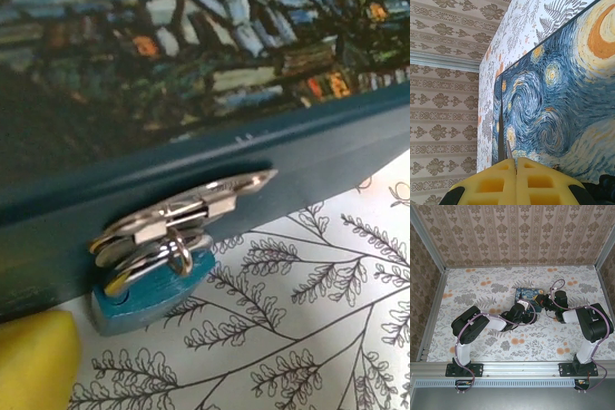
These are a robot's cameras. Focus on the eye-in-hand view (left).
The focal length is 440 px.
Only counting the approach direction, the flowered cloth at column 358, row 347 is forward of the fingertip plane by 0.7 inches.
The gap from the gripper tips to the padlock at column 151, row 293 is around 1.0 inches.
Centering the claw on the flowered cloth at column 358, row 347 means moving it 1.1 inches right and 1.0 inches down.
